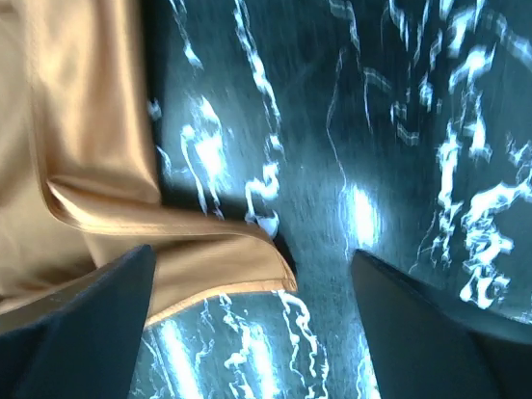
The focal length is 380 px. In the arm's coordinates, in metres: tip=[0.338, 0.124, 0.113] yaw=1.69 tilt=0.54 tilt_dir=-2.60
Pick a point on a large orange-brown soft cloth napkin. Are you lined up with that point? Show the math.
Large orange-brown soft cloth napkin: pixel (51, 193)
Where the gripper would land: (289, 180)
Offset right in the image ~ -0.158 m
Offset up in the image ~ -0.009 m
Image right, in the arm's axes = (cos(yaw), sin(yaw)) = (cos(1.69), sin(1.69)) = (-0.119, 0.993)
Image up, in the arm's axes = (-sin(yaw), cos(yaw)) = (-0.993, -0.119)
Move = offset right * image right + offset up * image up = -0.158 * (-0.119, 0.993) + (-0.009) * (-0.993, -0.119) = (0.028, -0.156) m
Target = tip + move = (0.338, 0.124) + (0.028, -0.156) = (0.366, -0.032) m
Length of the move = sqrt(0.028**2 + (-0.156)**2) = 0.158 m
Lined up (within 0.02 m)? 0.158 >= 0.02, so no
